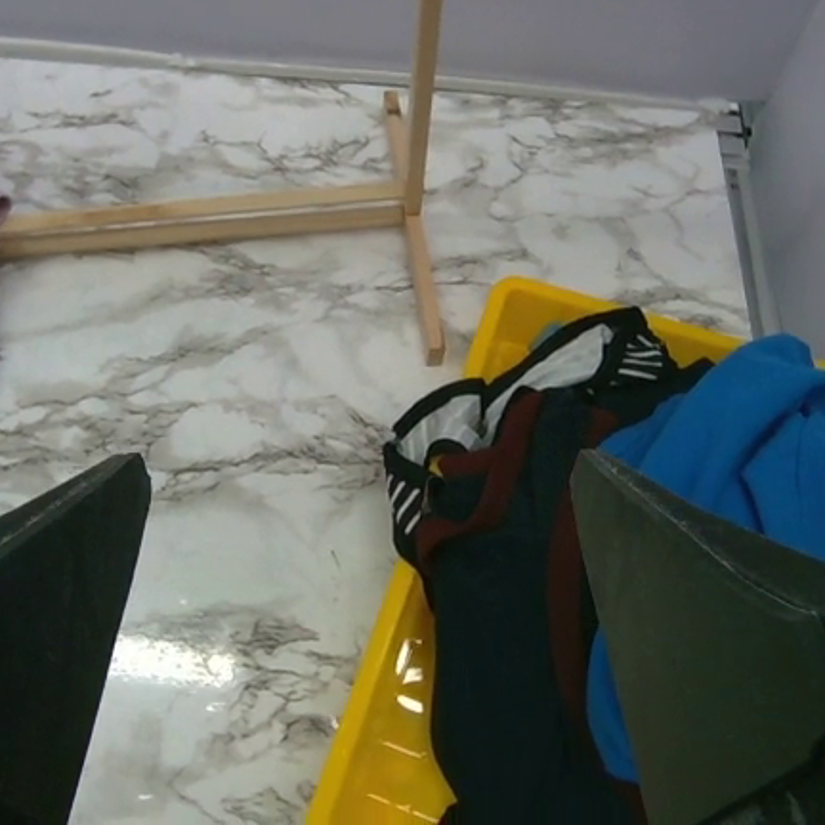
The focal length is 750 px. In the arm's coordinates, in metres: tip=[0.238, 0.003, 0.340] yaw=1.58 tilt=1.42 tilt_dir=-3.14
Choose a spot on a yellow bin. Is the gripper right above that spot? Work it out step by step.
Yellow bin: at (379, 776)
Spot straight below the gripper: (372, 686)
Error right in the image ≈ 0.003 m
Error up in the image ≈ -0.038 m
Image right, in the arm's axes = (cos(yaw), sin(yaw)) = (cos(1.58), sin(1.58)) = (-0.009, 1.000)
Image up, in the arm's axes = (-sin(yaw), cos(yaw)) = (-1.000, -0.009)
Move = error right × image right + error up × image up = 0.003 × (-0.009, 1.000) + (-0.038) × (-1.000, -0.009) = (0.038, 0.003) m
New position = tip + move = (0.238, 0.003) + (0.038, 0.003) = (0.276, 0.006) m
Distance to move = √(0.038² + 0.003²) = 0.038 m
Lined up (within 0.02 m)? 0.038 ≥ 0.02, so no
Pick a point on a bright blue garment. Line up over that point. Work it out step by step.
Bright blue garment: at (761, 444)
Spot straight below the gripper: (372, 686)
Error right in the image ≈ 0.189 m
Error up in the image ≈ 0.094 m
Image right, in the arm's axes = (cos(yaw), sin(yaw)) = (cos(1.58), sin(1.58)) = (-0.009, 1.000)
Image up, in the arm's axes = (-sin(yaw), cos(yaw)) = (-1.000, -0.009)
Move = error right × image right + error up × image up = 0.189 × (-0.009, 1.000) + 0.094 × (-1.000, -0.009) = (-0.096, 0.188) m
New position = tip + move = (0.238, 0.003) + (-0.096, 0.188) = (0.142, 0.191) m
Distance to move = √((-0.096)² + 0.188²) = 0.211 m
Lined up before the move (within 0.02 m)? 0.211 ≥ 0.02, so no
